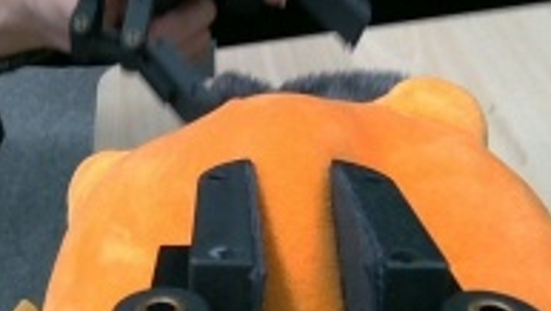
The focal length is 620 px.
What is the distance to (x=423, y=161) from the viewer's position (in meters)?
0.11

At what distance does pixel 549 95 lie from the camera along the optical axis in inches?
18.26

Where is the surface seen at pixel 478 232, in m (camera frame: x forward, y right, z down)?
(0.098, 0.031, 0.012)

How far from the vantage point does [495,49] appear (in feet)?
1.66

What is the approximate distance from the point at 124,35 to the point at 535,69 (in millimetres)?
346

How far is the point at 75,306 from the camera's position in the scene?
0.10 m

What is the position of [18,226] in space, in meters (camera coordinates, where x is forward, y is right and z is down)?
(1.268, -0.544, 0.151)

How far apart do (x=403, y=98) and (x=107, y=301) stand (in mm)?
90

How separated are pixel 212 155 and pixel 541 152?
0.36 metres

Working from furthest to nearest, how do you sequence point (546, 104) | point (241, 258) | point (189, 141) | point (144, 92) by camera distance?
point (144, 92) > point (546, 104) > point (189, 141) > point (241, 258)

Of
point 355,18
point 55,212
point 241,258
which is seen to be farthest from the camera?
point 55,212

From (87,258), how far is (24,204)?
4.325 ft

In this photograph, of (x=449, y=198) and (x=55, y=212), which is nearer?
(x=449, y=198)

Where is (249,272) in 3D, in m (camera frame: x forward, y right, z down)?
(0.072, -0.003, 0.014)

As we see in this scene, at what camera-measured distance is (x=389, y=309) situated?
2.93 inches

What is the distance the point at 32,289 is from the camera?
1.15 meters

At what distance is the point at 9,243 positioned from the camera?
1.24 meters

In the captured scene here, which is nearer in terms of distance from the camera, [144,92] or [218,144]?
[218,144]

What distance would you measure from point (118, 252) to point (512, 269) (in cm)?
6.1

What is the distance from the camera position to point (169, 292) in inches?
2.78

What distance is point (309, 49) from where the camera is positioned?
516mm

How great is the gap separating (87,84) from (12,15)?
51.51 inches

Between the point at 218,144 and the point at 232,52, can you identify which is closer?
the point at 218,144
